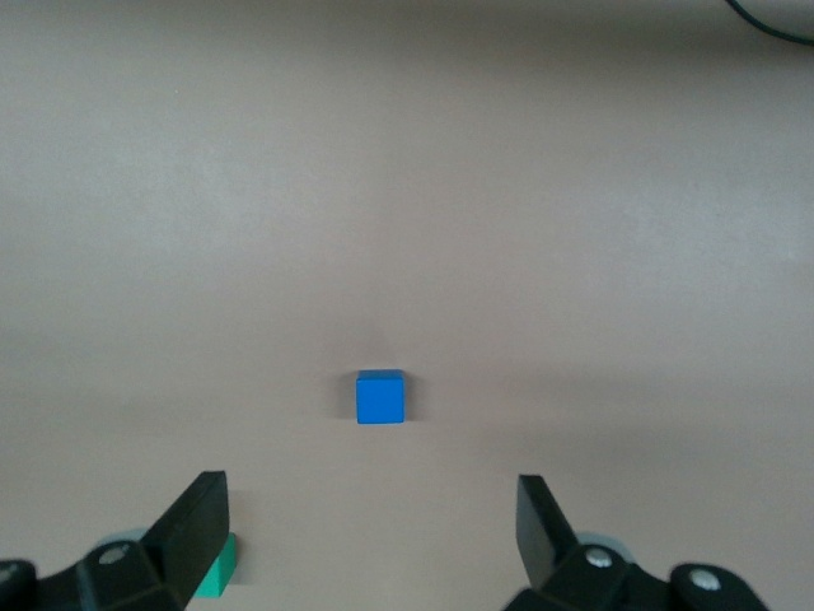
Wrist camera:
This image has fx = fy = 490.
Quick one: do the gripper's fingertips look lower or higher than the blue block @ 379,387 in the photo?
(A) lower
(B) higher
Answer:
(A) lower
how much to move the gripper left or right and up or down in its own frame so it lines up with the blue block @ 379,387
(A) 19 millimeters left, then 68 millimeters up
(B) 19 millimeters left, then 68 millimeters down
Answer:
(B) 19 millimeters left, then 68 millimeters down
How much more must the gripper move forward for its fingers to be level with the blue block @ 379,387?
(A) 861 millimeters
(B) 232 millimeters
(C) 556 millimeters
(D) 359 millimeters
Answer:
(D) 359 millimeters
